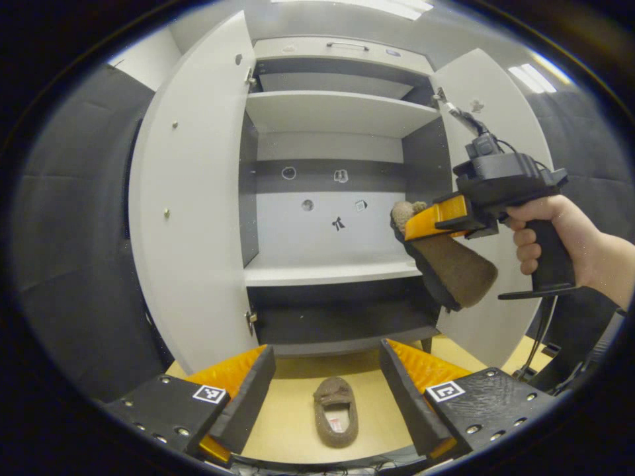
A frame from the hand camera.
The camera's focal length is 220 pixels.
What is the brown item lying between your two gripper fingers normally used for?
It is a shoe, worn on the foot to protect it and keep it comfortable.

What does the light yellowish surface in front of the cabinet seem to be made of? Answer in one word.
Wood

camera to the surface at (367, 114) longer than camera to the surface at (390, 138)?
no

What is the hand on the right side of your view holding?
A black handheld gripper

